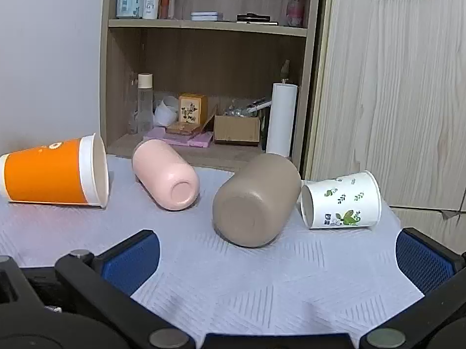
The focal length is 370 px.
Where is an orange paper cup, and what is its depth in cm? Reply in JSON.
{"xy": [51, 172], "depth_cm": 35.6}
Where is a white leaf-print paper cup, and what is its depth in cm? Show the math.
Position in the image: (340, 208)
Endpoints: (301, 210), (380, 197)
Size in the image = √((380 - 301)² + (210 - 197)²) = 80 px
Real size ≈ 9.4 cm
Depth = focal length × real size / size in the image = 370 × 9.4 / 80 = 43.5 cm
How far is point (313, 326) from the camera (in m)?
0.268
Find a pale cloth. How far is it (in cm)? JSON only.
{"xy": [281, 276], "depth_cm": 32.9}
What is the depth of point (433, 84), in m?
0.713
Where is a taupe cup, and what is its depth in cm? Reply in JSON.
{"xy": [257, 199], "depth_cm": 34.6}
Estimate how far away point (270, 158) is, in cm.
42.3
